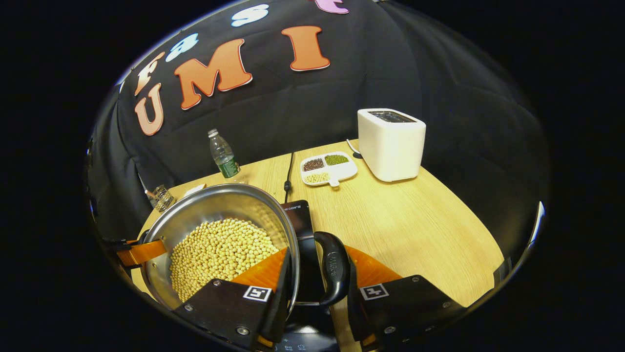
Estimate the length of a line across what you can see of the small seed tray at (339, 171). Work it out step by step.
Physical size ≈ 15.4 cm
Edge pixels: (300, 175), (355, 165)
Apparent size = √((355 - 300)² + (175 - 165)²) = 56 px
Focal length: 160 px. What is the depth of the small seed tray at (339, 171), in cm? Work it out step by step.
Distance = focal length · physical size / apparent size = 160 · 15.4 / 56 = 44.0 cm
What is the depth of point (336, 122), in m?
0.608
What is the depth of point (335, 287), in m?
0.077
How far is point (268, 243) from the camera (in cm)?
18.7
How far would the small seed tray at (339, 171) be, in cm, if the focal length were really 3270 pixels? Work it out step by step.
Distance = focal length · physical size / apparent size = 3270 · 15.4 / 56 = 899.2 cm
